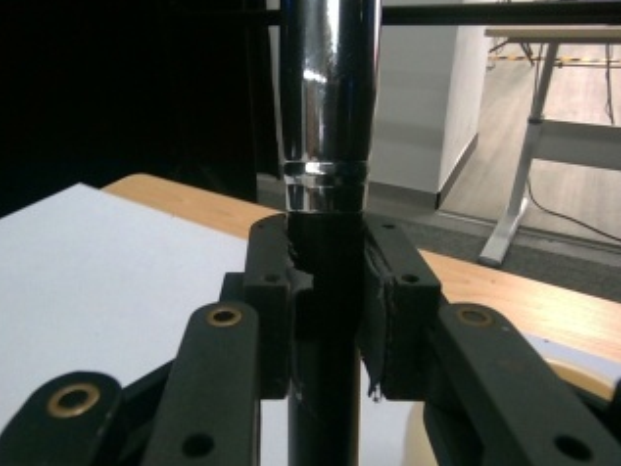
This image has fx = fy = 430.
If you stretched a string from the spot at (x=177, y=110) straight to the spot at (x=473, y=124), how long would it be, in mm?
Looks like 1460 millimeters.
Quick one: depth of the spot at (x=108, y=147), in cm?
It's 129 centimeters away.
